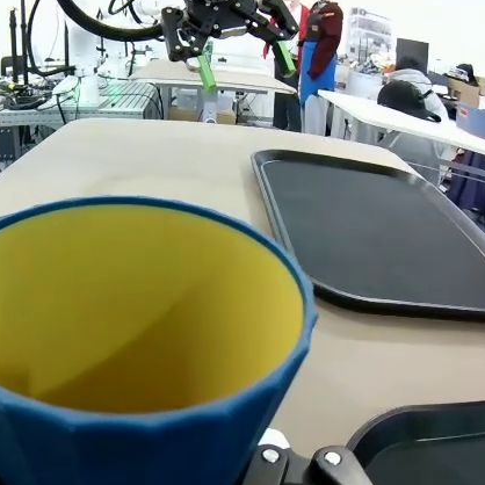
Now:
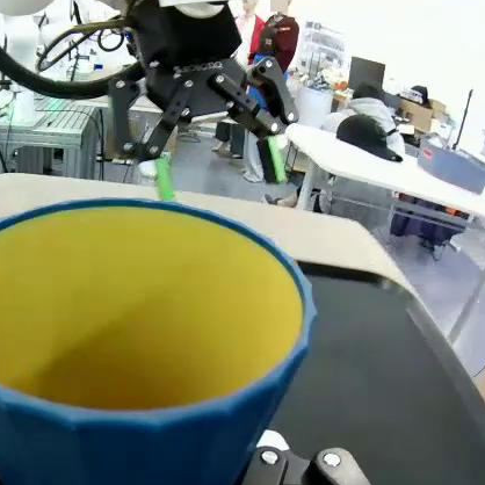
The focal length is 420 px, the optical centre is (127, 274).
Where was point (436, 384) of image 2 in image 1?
[448, 234]
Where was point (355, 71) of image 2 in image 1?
[400, 51]
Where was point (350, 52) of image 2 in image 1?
[396, 35]
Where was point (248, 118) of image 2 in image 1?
[261, 29]
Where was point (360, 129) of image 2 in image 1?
[399, 94]
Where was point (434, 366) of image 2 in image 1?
[446, 225]
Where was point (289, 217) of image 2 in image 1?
[323, 141]
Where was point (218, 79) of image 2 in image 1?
[237, 5]
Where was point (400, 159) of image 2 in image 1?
[439, 119]
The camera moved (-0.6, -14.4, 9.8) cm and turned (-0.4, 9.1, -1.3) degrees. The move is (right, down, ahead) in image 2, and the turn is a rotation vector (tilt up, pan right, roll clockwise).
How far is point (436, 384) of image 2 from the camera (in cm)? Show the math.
In image 1: (448, 234)
Lens distortion: too large to triangulate
Depth by eye ~ 31.4 cm
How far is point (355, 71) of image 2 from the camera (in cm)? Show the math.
In image 1: (400, 51)
Lens distortion: too large to triangulate
Depth by eye ~ 294.8 cm
